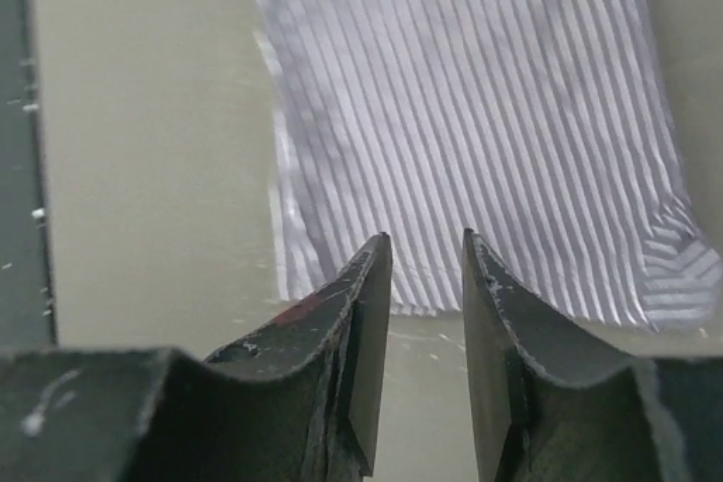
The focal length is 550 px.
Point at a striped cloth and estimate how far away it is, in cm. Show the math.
Position in the image: (460, 51)
Opposite edges: (278, 97), (656, 62)
Size in pixels = √((656 - 278)² + (97 - 62)²) = 380 px
Physical size ≈ 17.9 cm
Distance from the camera = focal length × physical size / size in pixels = 550 × 17.9 / 380 = 25.9 cm
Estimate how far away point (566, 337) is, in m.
0.083
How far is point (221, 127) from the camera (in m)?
0.268
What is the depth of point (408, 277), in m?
0.270
